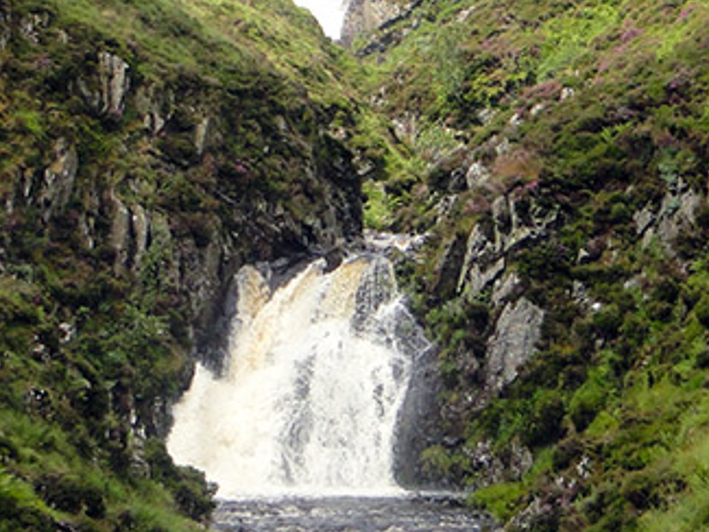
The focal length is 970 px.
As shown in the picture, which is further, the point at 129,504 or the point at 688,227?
the point at 688,227

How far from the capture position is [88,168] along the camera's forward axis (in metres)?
46.1

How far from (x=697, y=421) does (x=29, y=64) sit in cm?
3499

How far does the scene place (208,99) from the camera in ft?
190

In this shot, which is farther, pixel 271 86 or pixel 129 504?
pixel 271 86

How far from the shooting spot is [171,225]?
50.2 m

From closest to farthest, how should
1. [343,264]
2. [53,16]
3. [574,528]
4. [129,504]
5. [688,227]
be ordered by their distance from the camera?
[574,528] < [129,504] < [688,227] < [53,16] < [343,264]

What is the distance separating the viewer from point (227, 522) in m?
41.0

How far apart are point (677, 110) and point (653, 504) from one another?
30.3 metres

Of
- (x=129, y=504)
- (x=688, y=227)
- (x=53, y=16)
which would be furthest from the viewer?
(x=53, y=16)

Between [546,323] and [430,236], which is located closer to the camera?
[546,323]

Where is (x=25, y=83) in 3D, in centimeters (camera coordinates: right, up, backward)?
(-1626, 891, -4564)

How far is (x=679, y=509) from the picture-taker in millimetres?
20371

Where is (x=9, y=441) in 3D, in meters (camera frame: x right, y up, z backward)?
(-8.99, -4.55, -25.16)

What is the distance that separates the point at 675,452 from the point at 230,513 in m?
22.8

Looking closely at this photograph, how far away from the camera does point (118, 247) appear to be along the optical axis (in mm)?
46109

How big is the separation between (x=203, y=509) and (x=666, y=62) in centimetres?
3517

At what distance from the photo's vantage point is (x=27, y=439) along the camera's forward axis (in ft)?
87.4

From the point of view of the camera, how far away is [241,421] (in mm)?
52749

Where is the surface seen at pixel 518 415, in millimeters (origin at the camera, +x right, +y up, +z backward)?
(7024, -6393, -45310)

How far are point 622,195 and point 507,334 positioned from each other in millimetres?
8485

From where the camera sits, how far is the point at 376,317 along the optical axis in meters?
56.3

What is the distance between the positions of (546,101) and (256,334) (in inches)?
1003
